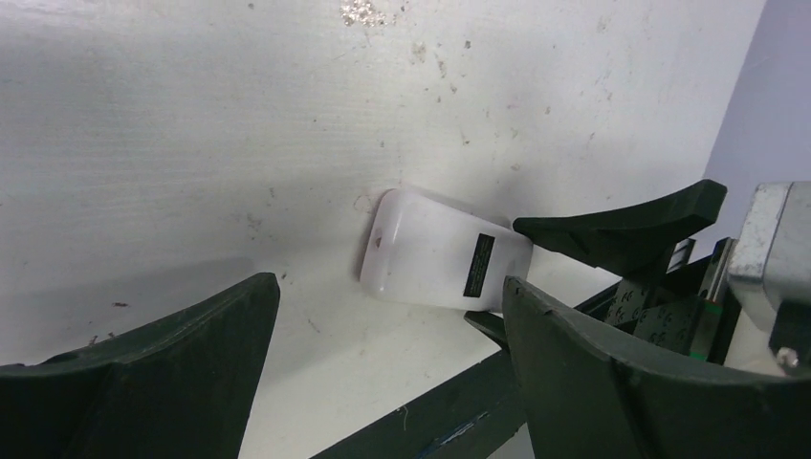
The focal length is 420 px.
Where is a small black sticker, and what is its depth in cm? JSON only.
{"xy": [482, 252], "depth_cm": 24.1}
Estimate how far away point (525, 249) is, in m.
0.273
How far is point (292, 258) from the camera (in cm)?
17.9
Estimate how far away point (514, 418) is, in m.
0.418
